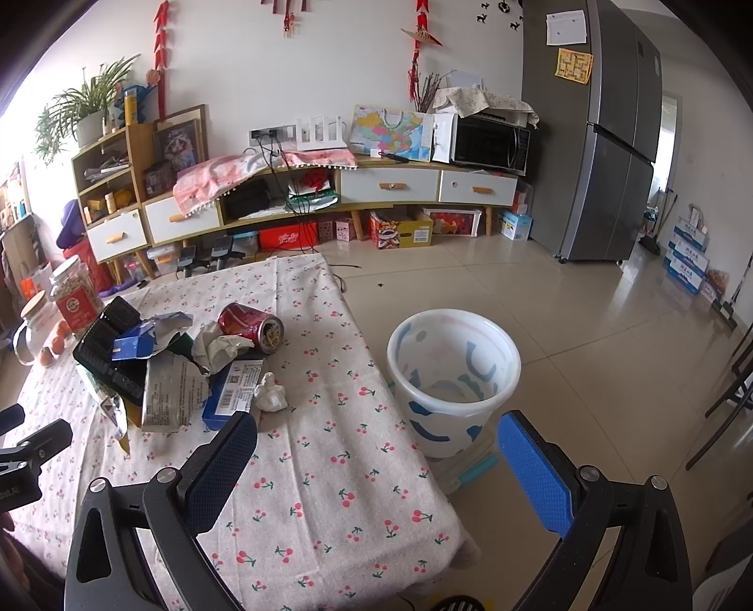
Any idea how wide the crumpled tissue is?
Around 38 mm
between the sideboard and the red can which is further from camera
The sideboard
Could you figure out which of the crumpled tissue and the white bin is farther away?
The white bin
